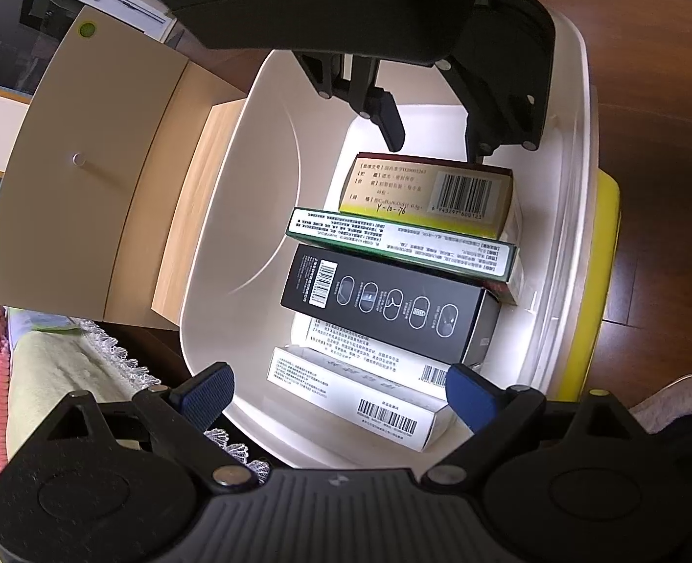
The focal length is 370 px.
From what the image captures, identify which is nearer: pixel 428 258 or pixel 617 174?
pixel 428 258

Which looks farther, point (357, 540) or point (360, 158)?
point (360, 158)

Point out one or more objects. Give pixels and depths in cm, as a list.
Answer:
- white box (364, 404): 20.5 cm

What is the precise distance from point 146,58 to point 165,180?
0.594 ft

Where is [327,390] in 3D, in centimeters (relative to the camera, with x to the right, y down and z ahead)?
(-1.1, 6.6, 22.0)

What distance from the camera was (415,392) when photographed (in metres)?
0.218

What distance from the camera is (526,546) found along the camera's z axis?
3.9 centimetres

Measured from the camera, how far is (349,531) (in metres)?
0.047

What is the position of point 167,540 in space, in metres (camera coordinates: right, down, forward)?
(-0.027, 0.039, 0.040)

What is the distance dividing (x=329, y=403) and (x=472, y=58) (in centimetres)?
19.9

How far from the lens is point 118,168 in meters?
0.395

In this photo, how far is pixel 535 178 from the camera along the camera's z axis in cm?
23.4

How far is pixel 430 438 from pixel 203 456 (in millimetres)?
150

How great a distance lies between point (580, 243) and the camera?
0.406ft

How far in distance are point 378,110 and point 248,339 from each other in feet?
0.620

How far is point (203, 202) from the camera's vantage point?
0.444 metres

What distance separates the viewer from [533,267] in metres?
0.227

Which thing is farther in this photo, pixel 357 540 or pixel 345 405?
pixel 345 405
